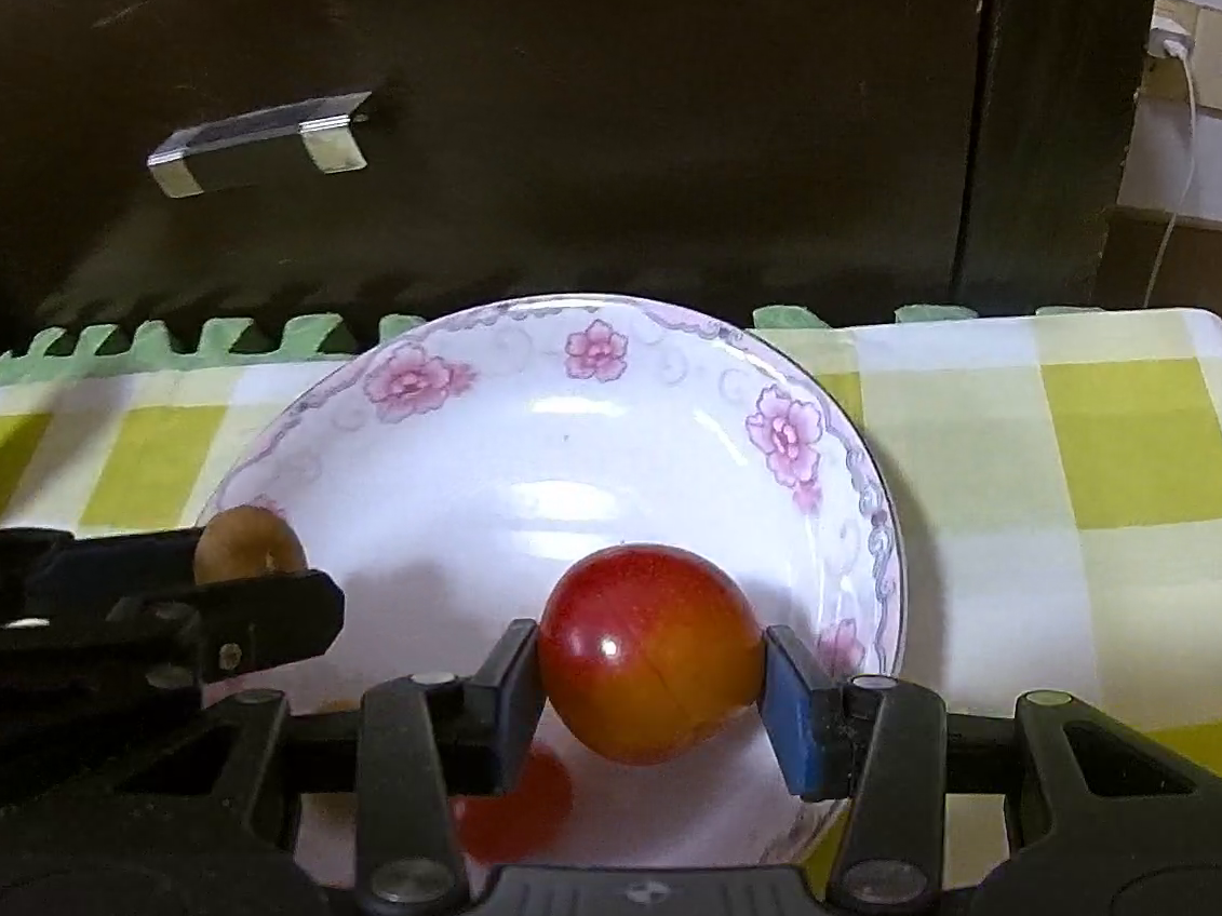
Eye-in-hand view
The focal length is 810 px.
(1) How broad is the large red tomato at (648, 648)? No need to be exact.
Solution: ~0.04 m
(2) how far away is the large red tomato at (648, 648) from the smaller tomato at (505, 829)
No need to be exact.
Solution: ~0.06 m
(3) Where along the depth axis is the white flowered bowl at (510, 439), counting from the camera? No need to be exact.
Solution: ~0.23 m
